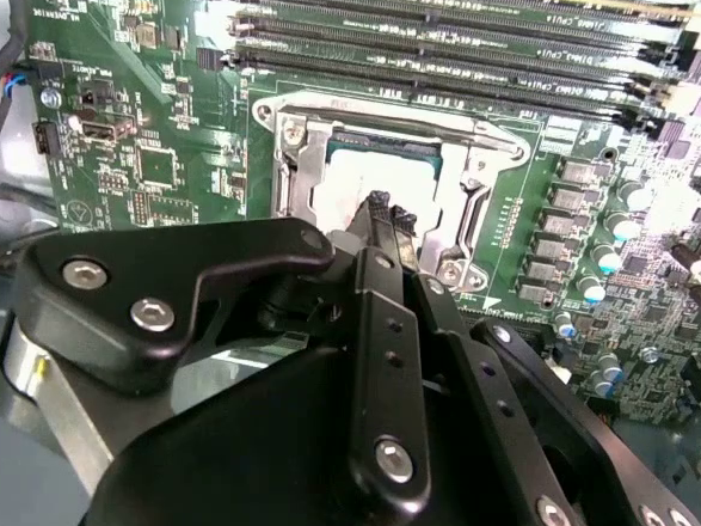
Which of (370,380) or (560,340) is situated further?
(560,340)

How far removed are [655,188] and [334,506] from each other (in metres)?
0.17

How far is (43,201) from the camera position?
0.23m

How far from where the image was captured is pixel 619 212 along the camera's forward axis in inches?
6.99

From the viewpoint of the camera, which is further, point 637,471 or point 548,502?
point 637,471

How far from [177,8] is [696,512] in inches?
10.25

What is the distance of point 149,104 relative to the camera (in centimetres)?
18.2

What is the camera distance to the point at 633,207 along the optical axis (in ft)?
0.55

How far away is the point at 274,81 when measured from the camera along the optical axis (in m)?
0.17

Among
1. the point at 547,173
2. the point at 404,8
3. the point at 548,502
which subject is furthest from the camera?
the point at 547,173

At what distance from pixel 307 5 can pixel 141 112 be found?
0.08 meters

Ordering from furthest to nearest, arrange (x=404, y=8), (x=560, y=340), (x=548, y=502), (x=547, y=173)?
(x=560, y=340), (x=547, y=173), (x=404, y=8), (x=548, y=502)

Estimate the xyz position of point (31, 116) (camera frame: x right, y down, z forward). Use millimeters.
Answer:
(-141, -65, 205)

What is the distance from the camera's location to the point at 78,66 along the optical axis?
17.8 cm

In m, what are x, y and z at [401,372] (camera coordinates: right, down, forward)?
(0.009, 0.018, 0.080)

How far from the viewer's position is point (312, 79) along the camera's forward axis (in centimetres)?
16.9

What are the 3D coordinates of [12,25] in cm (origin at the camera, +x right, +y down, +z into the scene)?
(-11.7, -8.2, 16.0)

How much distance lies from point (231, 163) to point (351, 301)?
0.365 feet

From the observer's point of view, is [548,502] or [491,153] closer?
[548,502]

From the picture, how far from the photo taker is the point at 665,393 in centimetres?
21.8

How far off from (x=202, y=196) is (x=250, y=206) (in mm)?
21

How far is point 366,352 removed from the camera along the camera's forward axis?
0.265 feet

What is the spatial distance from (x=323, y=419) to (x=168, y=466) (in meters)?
0.03
